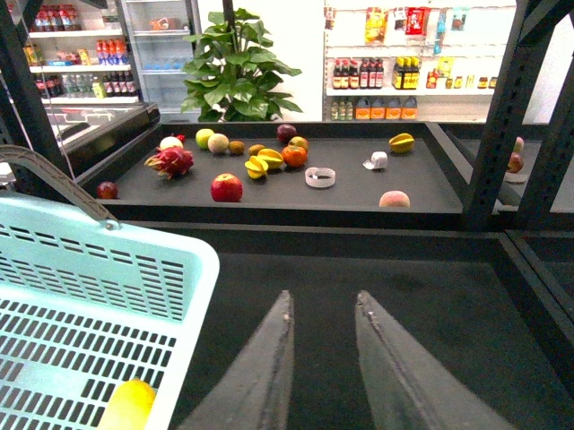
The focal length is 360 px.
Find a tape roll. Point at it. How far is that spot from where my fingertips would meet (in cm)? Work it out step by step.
Where the fingertips would meet: pixel (315, 299), depth ≈ 10.0 cm
Tape roll: pixel (321, 176), depth ≈ 117.3 cm
Ahead = object depth − fingertip depth = 117.3 − 10.0 = 107.3 cm
Right of the fingertips ≈ 10.4 cm
Down from the fingertips ≈ -16.4 cm
Straight-line distance = √(ahead² + right² + down²) = √(107.3² + 10.4² + (-16.4)²) = 109.0 cm
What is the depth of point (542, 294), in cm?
63.4
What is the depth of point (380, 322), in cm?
8.3
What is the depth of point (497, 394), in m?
0.547
